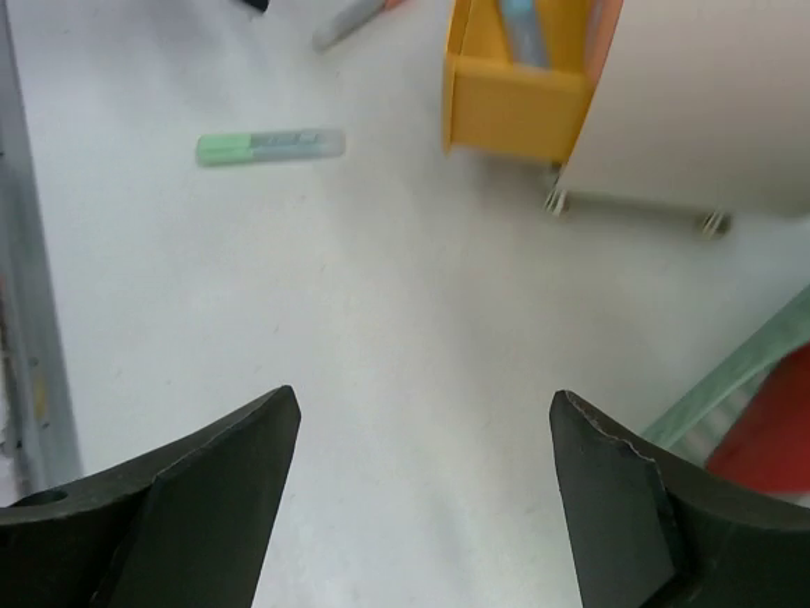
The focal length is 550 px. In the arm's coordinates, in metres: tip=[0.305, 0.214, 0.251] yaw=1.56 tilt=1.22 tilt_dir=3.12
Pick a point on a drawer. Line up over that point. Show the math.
Drawer: at (503, 108)
Going straight down, the gripper lands at: (431, 480)
Gap right in the image ≈ 0.040 m
Gap up in the image ≈ 0.192 m
Image right, in the arm's axes = (cos(yaw), sin(yaw)) = (cos(1.56), sin(1.56)) = (0.011, 1.000)
Image up, in the arm's axes = (-sin(yaw), cos(yaw)) = (-1.000, 0.011)
Move = gap right × image right + gap up × image up = 0.040 × (0.011, 1.000) + 0.192 × (-1.000, 0.011) = (-0.192, 0.042) m
Target = tip + move = (0.305, 0.214) + (-0.192, 0.042) = (0.113, 0.256) m
Distance to move = √((-0.192)² + 0.042²) = 0.197 m
Lined up to begin with (within 0.02 m)? 0.197 ≥ 0.02, so no
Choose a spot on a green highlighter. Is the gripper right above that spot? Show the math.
Green highlighter: at (321, 142)
Going straight down, the gripper lands at: (431, 480)
Gap right in the image ≈ -0.094 m
Gap up in the image ≈ 0.268 m
Image right, in the arm's axes = (cos(yaw), sin(yaw)) = (cos(1.56), sin(1.56)) = (0.011, 1.000)
Image up, in the arm's axes = (-sin(yaw), cos(yaw)) = (-1.000, 0.011)
Move = gap right × image right + gap up × image up = -0.094 × (0.011, 1.000) + 0.268 × (-1.000, 0.011) = (-0.269, -0.091) m
Target = tip + move = (0.305, 0.214) + (-0.269, -0.091) = (0.036, 0.123) m
Distance to move = √((-0.269)² + (-0.091)²) = 0.284 m
Lined up (within 0.02 m)? 0.284 ≥ 0.02, so no
